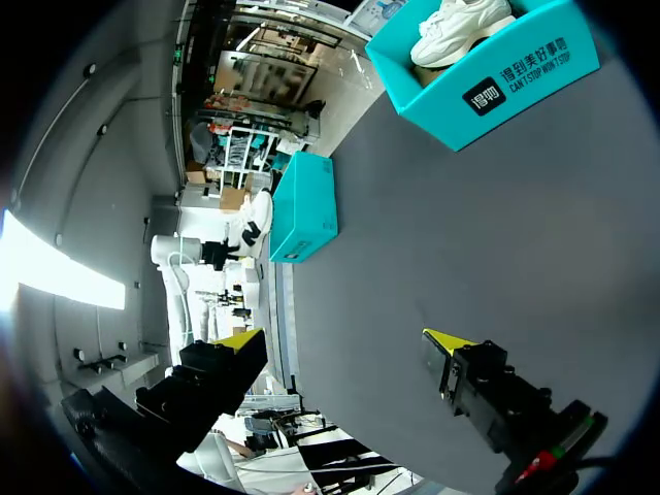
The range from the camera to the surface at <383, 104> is 48.6 cm.
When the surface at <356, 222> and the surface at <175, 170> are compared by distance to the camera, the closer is the surface at <356, 222>.
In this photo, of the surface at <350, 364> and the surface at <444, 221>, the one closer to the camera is the surface at <444, 221>.
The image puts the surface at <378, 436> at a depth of 41.0 cm.
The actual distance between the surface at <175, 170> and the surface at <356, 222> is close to 514.5 cm.
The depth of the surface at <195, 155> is 279.4 cm.
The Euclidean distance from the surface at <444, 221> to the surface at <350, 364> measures 45.7 cm.
